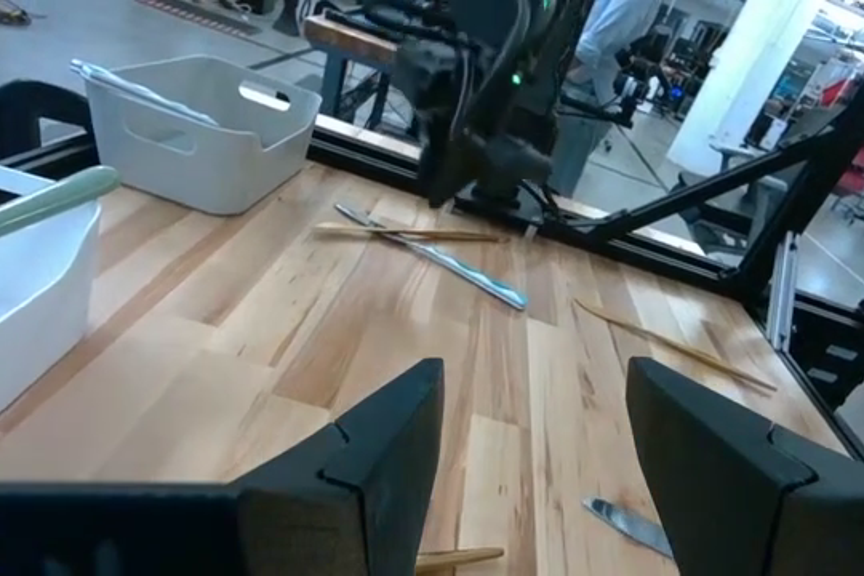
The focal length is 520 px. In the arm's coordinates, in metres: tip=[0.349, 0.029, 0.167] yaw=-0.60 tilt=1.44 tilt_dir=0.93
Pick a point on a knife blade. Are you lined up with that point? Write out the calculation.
Knife blade: at (623, 519)
Spot straight below the gripper: below the image
Gap right in the image ≈ 0.129 m
Gap up in the image ≈ 0.132 m
Image right, in the arm's axes = (cos(yaw), sin(yaw)) = (cos(-0.60), sin(-0.60)) = (0.825, -0.565)
Image up, in the arm's axes = (-sin(yaw), cos(yaw)) = (0.565, 0.825)
Move = gap right * image right + gap up * image up = 0.129 * (0.825, -0.565) + 0.132 * (0.565, 0.825) = (0.181, 0.036) m
New position = tip + move = (0.349, 0.029) + (0.181, 0.036) = (0.530, 0.065) m
Distance to move = sqrt(0.181^2 + 0.036^2) = 0.185 m
Lined up (within 0.02 m)? 0.185 >= 0.02, so no
